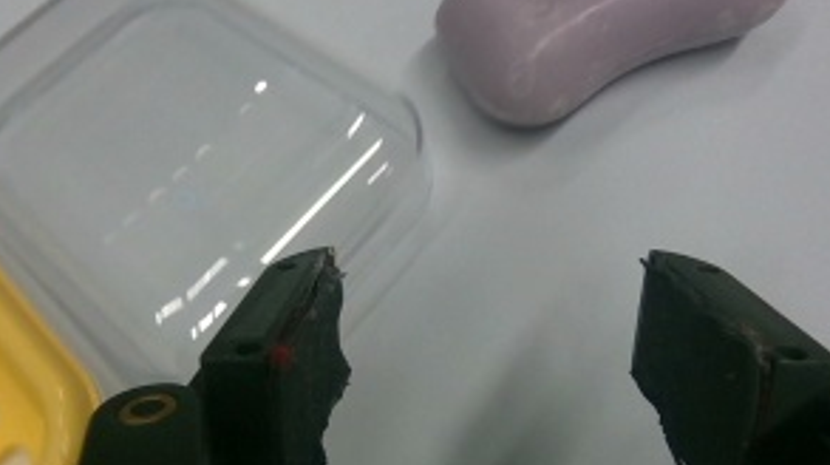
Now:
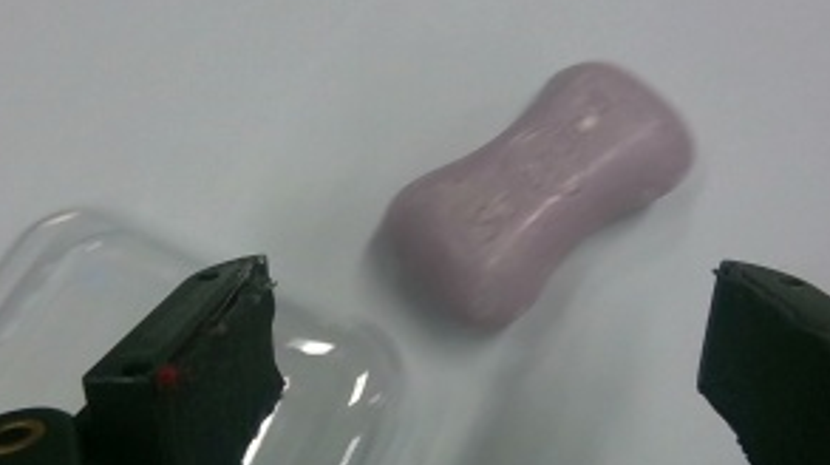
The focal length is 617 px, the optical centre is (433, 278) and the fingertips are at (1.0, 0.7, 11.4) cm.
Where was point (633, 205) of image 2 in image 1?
[712, 30]
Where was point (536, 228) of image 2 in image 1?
[595, 16]
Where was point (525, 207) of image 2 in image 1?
out of view
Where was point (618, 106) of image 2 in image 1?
out of view
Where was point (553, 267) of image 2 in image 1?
[613, 79]
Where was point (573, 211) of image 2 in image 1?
[641, 11]
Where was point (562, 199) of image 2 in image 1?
out of view
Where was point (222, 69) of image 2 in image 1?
out of view
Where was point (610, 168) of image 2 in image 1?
out of view
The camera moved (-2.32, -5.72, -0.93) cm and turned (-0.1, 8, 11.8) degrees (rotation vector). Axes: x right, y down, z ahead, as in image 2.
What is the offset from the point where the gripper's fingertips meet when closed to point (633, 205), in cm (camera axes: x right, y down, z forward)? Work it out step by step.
Match in image 1: (712, 30)
Lens distortion: small
Corrected for the turn = (712, 30) rotated by (0.1, -8, -11.8) degrees = (562, -1)
Disparity in y = -1 − 205 = -206 px
Pixels from centre = -1 − 278 = -279 px
Depth = (focal length × move down − pixels from centre × move ahead) / disparity = (617 × (-5.72) − (-279) × (-0.93)) / (-206) = (-3529.24 − 259.47) / (-206) = -3788.71 / (-206) = 18.4 cm
Right of the camera = (x − centre x) × depth / focal length = (633 − 433) × 18.4 / 617 = 6.0 cm
Down from the camera = (y − centre y) × depth / focal length = (205 − 278) × 18.4 / 617 = -2.2 cm
Offset = (right, down, depth) − fingertips = (6.0, -2.2, 18.4) − (1.0, 0.7, 11.4) = (5.0, -2.9, 7.0) cm
Between the fingers? no
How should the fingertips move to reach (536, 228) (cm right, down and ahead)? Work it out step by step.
Match in image 1: (595, 16)
Lens distortion: small
Corrected for the turn = (595, 16) rotated by (0.1, -8, -11.8) degrees = (451, 2)
Disparity in y = 2 − 228 = -226 px
Pixels from centre = 2 − 278 = -276 px
Depth = (focal length × move down − pixels from centre × move ahead) / disparity = (617 × (-5.72) − (-276) × (-0.93)) / (-226) = (-3529.24 − 256.68) / (-226) = -3785.92 / (-226) = 16.8 cm
Right of the camera = (x − centre x) × depth / focal length = (536 − 433) × 16.8 / 617 = 2.8 cm
Down from the camera = (y − centre y) × depth / focal length = (228 − 278) × 16.8 / 617 = -1.4 cm
Offset = (right, down, depth) − fingertips = (2.8, -1.4, 16.8) − (1.0, 0.7, 11.4) = (1.8, -2.1, 5.4) cm
Between the fingers? no
